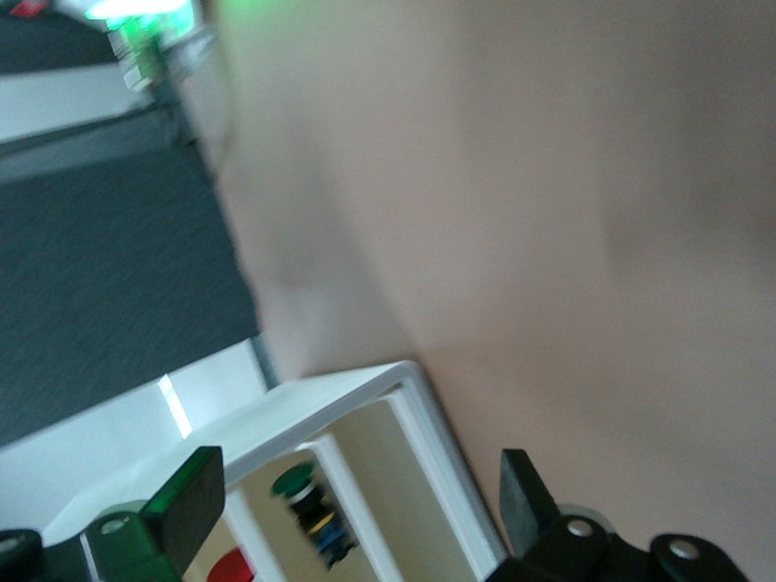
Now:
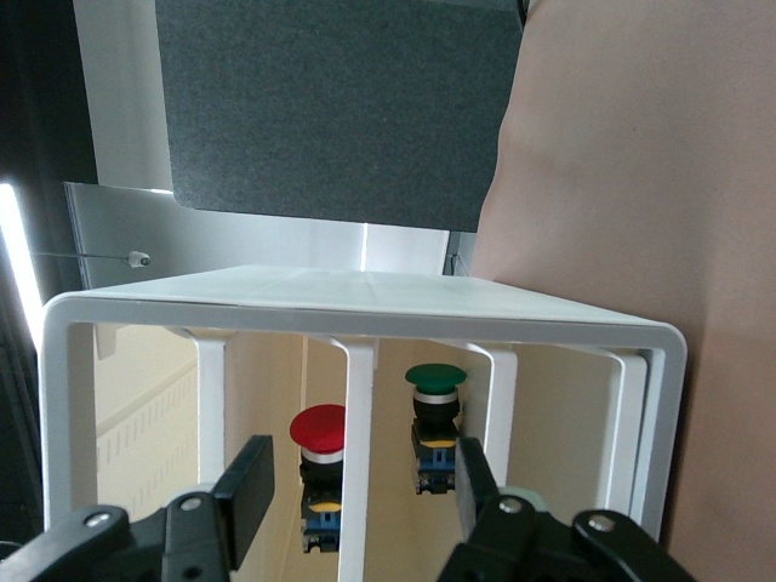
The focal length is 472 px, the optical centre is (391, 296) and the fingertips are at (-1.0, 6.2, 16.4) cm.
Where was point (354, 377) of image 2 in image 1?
[236, 516]
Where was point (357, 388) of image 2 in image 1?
[242, 523]
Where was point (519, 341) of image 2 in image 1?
[327, 424]
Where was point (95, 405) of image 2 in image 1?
out of view
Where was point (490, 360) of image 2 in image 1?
[317, 446]
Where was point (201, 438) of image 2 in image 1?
out of view
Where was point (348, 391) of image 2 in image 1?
[237, 528]
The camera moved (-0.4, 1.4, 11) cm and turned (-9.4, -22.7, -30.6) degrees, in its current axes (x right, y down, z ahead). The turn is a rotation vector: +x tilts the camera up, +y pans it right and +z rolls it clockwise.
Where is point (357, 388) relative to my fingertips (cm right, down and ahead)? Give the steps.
In image 1: (242, 523)
Lens distortion: small, but the parallax is too slight for a reliable depth
Estimated depth ≈ 21.7 cm
Right of the camera = (x − centre x) × depth ÷ focal length = (357 − 391) × 21.7 ÷ 472 = -1.6 cm
Down from the camera = (y − centre y) × depth ÷ focal length = (388 − 296) × 21.7 ÷ 472 = 4.2 cm
Offset = (right, down, depth) − fingertips = (-1.6, 4.2, 21.7) − (-1.0, 6.2, 16.4) = (-0.6, -2.0, 5.3) cm
If I closed now, would that point be between the fingertips? no
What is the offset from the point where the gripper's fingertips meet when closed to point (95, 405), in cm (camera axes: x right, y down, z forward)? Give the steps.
In image 1: out of view, so can't triangulate
Estimated depth ≈ 22.4 cm
Right of the camera ≈ -14.3 cm
Down from the camera ≈ 5.3 cm
Offset = (right, down, depth) − fingertips = (-14.3, 5.3, 22.4) − (-1.0, 6.2, 16.4) = (-13.3, -0.9, 6.0) cm
If I closed now, would that point be between the fingertips? no
